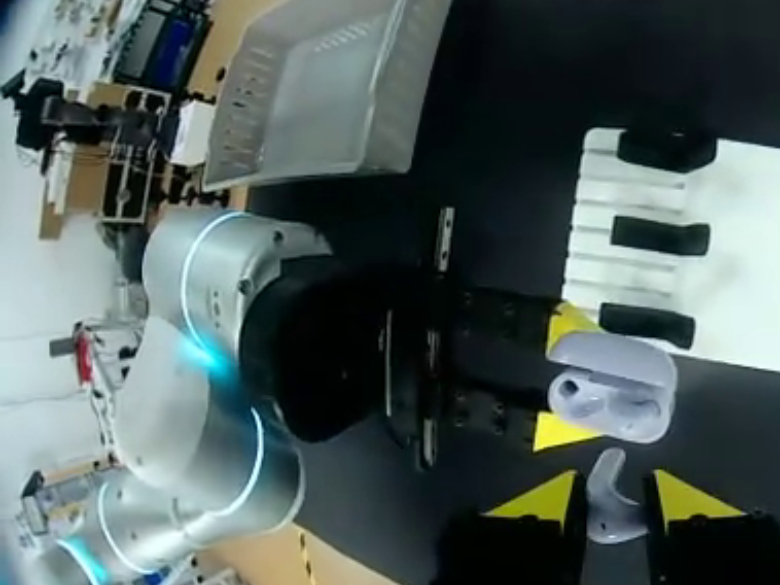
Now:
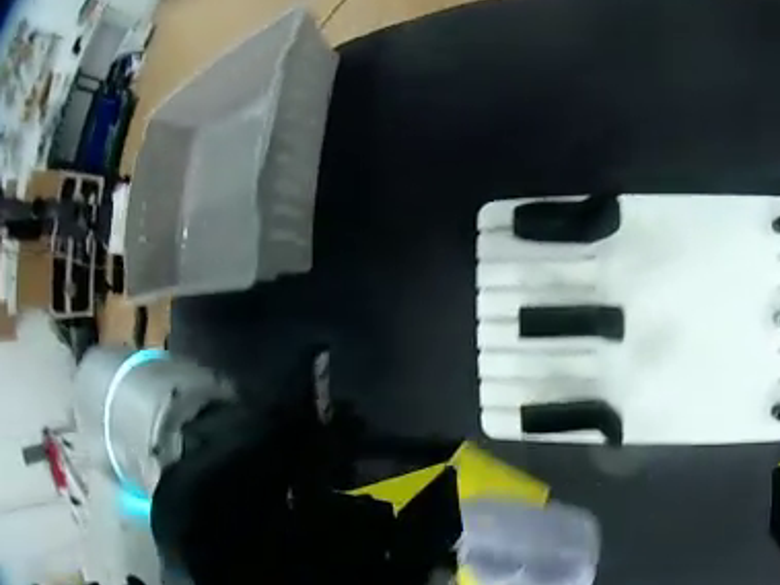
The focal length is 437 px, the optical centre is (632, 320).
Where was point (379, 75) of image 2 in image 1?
[495, 7]
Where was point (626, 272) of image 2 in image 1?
[711, 204]
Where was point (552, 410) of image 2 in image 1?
[630, 312]
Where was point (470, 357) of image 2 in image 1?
[557, 260]
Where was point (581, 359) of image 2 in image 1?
[661, 274]
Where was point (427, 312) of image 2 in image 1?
[521, 217]
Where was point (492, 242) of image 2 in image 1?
[595, 161]
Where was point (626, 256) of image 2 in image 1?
[713, 190]
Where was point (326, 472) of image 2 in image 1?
[427, 316]
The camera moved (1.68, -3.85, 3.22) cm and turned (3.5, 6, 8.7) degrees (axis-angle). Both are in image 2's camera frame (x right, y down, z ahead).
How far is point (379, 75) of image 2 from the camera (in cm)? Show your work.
Match in image 1: (495, 7)
Lens distortion: too large to triangulate
Estimated depth ≈ 28.6 cm
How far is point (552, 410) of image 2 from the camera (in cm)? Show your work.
Match in image 1: (630, 312)
Lens distortion: small
With the camera's turn undone = (630, 312) rotated by (-3.5, -6, -8.7) degrees = (585, 343)
Parallax in y = 343 − 410 = -67 px
Pixels from centre = 343 − 320 = 23 px
Depth = (focal length × move down − pixels from centre × move ahead) ÷ parallax = (437 × (-3.85) − 23 × 3.22) ÷ (-67) = (-1682.45 − 74.06) ÷ (-67) = -1756.51 ÷ (-67) = 26.2 cm
